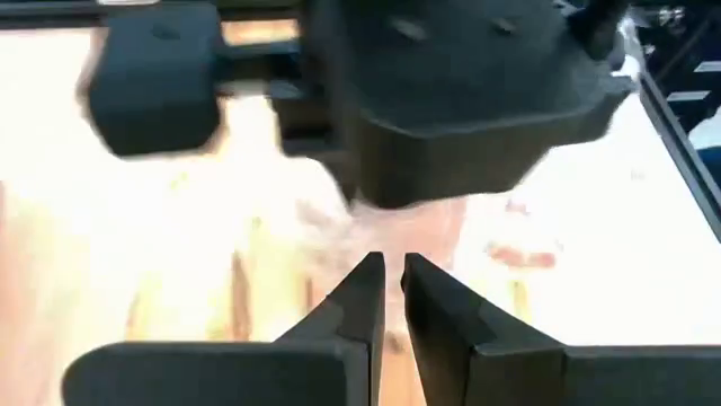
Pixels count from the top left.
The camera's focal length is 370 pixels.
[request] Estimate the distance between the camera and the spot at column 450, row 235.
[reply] 23.9 cm
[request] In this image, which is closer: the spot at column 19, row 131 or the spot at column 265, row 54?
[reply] the spot at column 265, row 54
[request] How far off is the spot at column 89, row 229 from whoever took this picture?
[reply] 24.5 cm
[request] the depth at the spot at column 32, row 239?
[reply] 24.1 cm
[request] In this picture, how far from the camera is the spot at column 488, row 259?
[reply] 23.2 cm
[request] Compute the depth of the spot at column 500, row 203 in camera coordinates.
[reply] 25.0 cm
